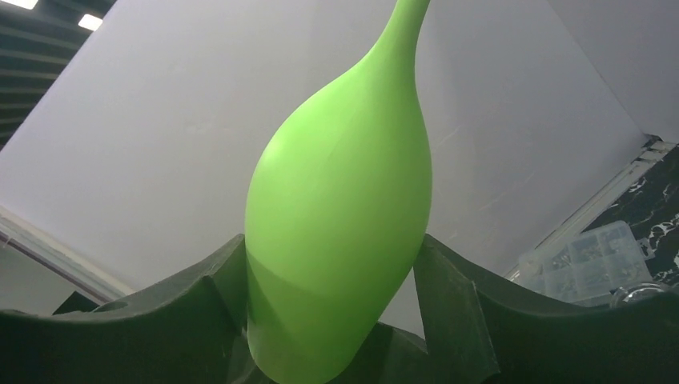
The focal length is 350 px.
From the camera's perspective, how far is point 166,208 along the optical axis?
2.351 feet

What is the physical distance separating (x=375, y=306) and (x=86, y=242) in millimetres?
811

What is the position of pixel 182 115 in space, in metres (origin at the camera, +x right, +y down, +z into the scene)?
(-0.304, -0.154, 0.666)

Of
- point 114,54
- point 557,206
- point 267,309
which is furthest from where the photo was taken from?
point 557,206

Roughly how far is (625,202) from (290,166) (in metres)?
0.822

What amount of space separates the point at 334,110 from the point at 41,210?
0.843 meters

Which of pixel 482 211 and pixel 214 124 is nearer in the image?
pixel 214 124

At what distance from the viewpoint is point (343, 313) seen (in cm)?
11.7

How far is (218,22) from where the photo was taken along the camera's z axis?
0.624m

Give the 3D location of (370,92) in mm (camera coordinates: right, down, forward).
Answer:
(9, -29, 98)

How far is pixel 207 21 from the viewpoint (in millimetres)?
622

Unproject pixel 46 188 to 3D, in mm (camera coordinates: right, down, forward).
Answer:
(-580, -14, 679)

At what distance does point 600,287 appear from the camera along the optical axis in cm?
57.0

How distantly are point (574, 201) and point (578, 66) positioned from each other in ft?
0.995

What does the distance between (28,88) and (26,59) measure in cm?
26.9

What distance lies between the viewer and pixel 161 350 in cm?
7.0

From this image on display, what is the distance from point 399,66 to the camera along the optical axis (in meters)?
0.098

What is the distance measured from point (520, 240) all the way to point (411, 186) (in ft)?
2.755

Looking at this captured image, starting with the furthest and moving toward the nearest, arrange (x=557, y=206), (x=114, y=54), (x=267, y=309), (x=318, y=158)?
(x=557, y=206) > (x=114, y=54) > (x=267, y=309) > (x=318, y=158)

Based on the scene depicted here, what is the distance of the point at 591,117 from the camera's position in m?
0.754

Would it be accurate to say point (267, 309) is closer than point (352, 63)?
Yes

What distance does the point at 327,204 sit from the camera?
100mm

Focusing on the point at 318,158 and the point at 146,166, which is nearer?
the point at 318,158
